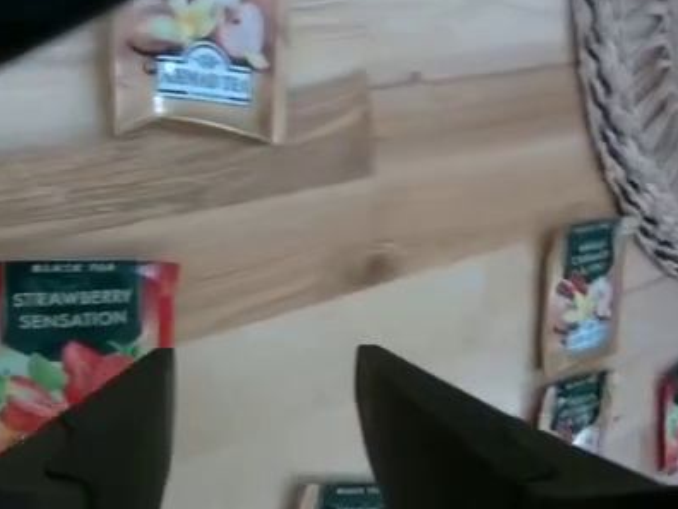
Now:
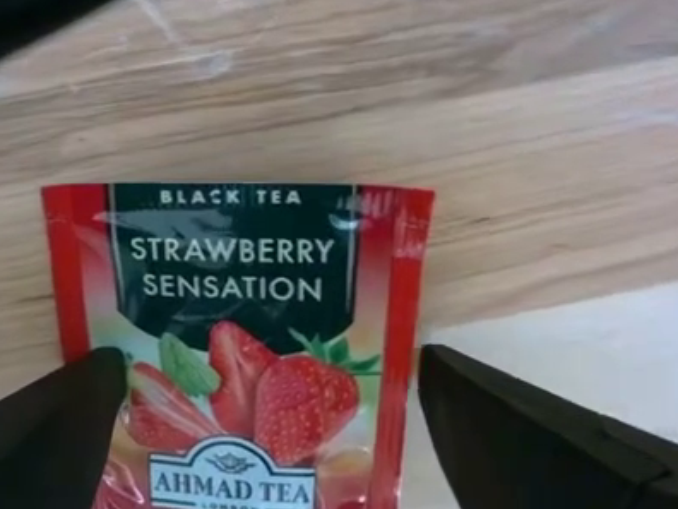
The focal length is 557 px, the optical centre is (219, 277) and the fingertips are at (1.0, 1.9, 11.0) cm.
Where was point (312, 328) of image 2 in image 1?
[121, 339]
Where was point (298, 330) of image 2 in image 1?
[114, 341]
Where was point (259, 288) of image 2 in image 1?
[92, 319]
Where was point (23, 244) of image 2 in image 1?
out of view
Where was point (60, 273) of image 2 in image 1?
out of view
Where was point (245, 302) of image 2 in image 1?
[84, 328]
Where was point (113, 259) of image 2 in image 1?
[1, 308]
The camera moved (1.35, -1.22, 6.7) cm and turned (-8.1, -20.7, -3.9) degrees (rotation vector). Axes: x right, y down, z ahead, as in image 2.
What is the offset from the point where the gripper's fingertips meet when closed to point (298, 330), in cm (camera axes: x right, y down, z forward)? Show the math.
In image 1: (114, 341)
Lens distortion: small
Without the rotation = (114, 341) rotated by (8.1, 20.7, 3.9) degrees = (316, 261)
Disparity in y = 261 - 330 = -69 px
Pixels from centre = 261 - 277 = -16 px
Depth = (focal length * move down - pixels from centre * move ahead) / disparity = (557 * (-1.22) - (-16) * 6.7) / (-69) = (-679.54 - (-107.2)) / (-69) = -572.34 / (-69) = 8.3 cm
Right of the camera = (x - centre x) * depth / focal length = (298 - 219) * 8.3 / 557 = 1.2 cm
Down from the camera = (y - centre y) * depth / focal length = (330 - 277) * 8.3 / 557 = 0.8 cm
Offset = (right, down, depth) - fingertips = (1.2, 0.8, 8.3) - (1.0, 1.9, 11.0) = (0.2, -1.1, -2.7) cm
Between the fingers? no
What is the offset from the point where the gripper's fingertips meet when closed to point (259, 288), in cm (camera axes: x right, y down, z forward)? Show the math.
In image 1: (92, 319)
Lens distortion: small
Without the rotation = (92, 319) rotated by (8.1, 20.7, 3.9) degrees = (296, 238)
Disparity in y = 238 - 288 = -50 px
Pixels from centre = 238 - 277 = -39 px
Depth = (focal length * move down - pixels from centre * move ahead) / disparity = (557 * (-1.22) - (-39) * 6.7) / (-50) = (-679.54 - (-261.3)) / (-50) = -418.24 / (-50) = 8.4 cm
Right of the camera = (x - centre x) * depth / focal length = (259 - 219) * 8.4 / 557 = 0.6 cm
Down from the camera = (y - centre y) * depth / focal length = (288 - 277) * 8.4 / 557 = 0.2 cm
Offset = (right, down, depth) - fingertips = (0.6, 0.2, 8.4) - (1.0, 1.9, 11.0) = (-0.4, -1.7, -2.6) cm
Between the fingers? no
